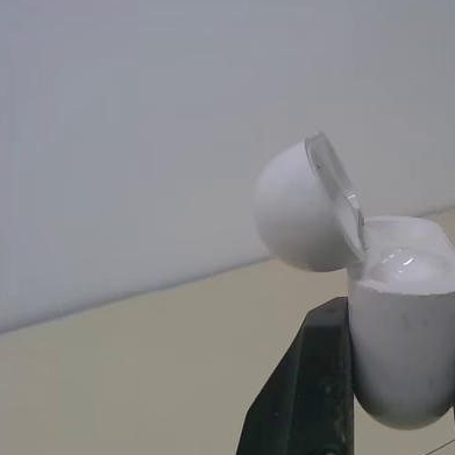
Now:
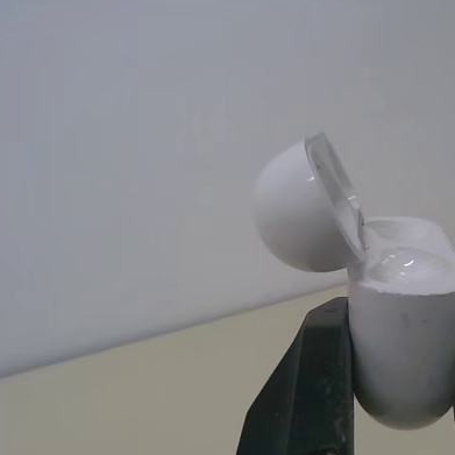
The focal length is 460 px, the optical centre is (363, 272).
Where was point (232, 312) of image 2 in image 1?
[203, 277]
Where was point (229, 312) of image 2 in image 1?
[201, 277]
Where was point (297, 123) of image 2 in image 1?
[267, 76]
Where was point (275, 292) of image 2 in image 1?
[248, 256]
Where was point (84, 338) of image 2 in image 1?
[45, 307]
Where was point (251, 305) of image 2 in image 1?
[224, 270]
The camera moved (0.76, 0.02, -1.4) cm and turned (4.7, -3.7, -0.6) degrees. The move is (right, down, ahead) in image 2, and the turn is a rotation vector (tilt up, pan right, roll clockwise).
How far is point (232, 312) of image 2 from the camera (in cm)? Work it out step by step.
In image 1: (203, 277)
Lens distortion: small
Without the rotation = (203, 277) rotated by (-4.7, 3.7, 0.6) degrees = (235, 313)
Disparity in x = 235 − 232 = 3 px, too small to triangulate
Depth by eye ≈ 60.1 cm
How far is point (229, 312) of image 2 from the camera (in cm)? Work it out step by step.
In image 1: (201, 277)
Lens distortion: small
Without the rotation = (201, 277) rotated by (-4.7, 3.7, 0.6) degrees = (233, 313)
Disparity in x = 233 − 229 = 4 px, too small to triangulate
Depth by eye ≈ 60.0 cm
